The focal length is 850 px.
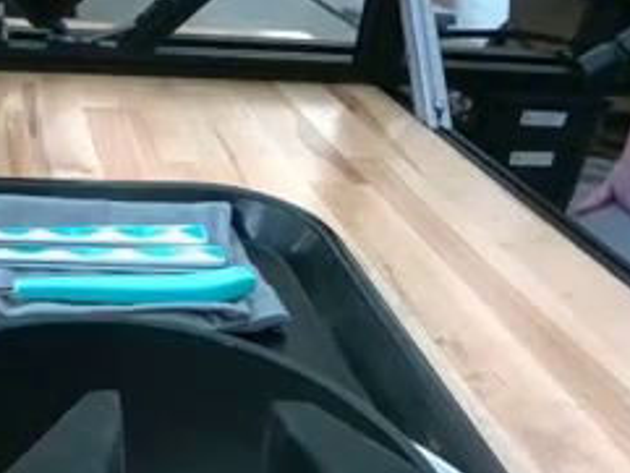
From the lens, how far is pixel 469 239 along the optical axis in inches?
21.36

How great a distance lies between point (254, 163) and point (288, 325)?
0.213 meters

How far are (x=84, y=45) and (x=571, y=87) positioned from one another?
0.471m

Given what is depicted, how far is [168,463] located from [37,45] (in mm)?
502

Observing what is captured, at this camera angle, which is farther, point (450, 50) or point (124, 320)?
point (450, 50)

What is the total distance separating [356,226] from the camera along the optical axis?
0.530 m

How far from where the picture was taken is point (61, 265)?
1.225 ft

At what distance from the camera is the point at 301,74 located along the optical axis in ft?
2.584

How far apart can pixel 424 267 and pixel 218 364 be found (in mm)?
220

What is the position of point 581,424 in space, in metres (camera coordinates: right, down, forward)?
(0.111, 0.081, 0.392)

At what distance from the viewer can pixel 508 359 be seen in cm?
42.6

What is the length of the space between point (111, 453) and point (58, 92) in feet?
1.994

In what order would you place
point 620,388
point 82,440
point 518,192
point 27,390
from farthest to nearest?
point 518,192 → point 620,388 → point 27,390 → point 82,440

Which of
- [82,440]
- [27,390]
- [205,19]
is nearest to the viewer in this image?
[82,440]

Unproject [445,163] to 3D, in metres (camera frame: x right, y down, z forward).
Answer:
(0.090, -0.052, 0.654)

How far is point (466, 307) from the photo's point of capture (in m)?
0.467

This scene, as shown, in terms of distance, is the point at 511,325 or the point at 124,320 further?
the point at 511,325

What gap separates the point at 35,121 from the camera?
590 mm

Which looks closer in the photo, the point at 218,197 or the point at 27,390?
the point at 27,390

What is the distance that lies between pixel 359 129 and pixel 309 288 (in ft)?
0.907

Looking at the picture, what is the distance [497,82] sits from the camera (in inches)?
33.84

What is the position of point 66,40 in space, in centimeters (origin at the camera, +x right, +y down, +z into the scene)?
(-21.1, -16.9, 70.7)

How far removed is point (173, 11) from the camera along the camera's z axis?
745 millimetres
